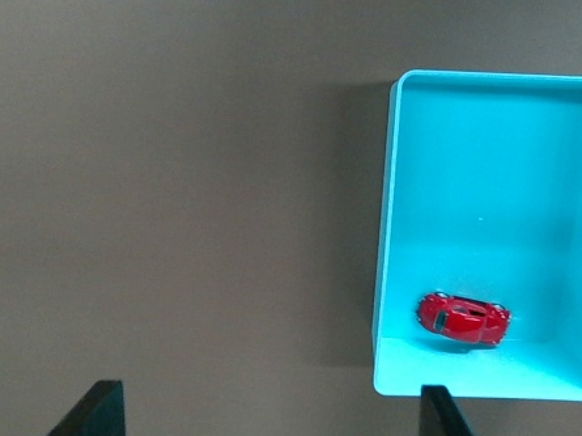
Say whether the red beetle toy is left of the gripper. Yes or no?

No.

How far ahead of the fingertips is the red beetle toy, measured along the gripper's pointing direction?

14.7in.

